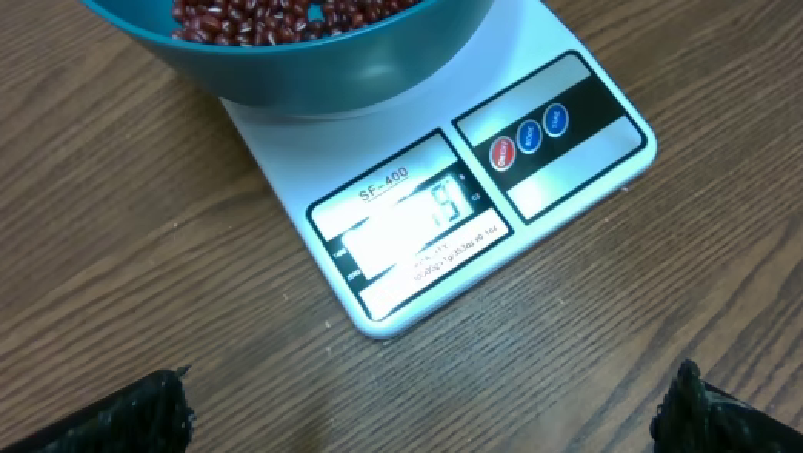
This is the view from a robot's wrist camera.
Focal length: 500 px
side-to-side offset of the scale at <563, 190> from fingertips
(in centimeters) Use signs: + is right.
5.6

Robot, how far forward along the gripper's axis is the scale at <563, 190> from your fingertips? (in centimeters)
12.4

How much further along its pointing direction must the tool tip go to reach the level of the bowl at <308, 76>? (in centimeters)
8.3

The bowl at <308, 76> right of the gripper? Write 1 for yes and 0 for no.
0

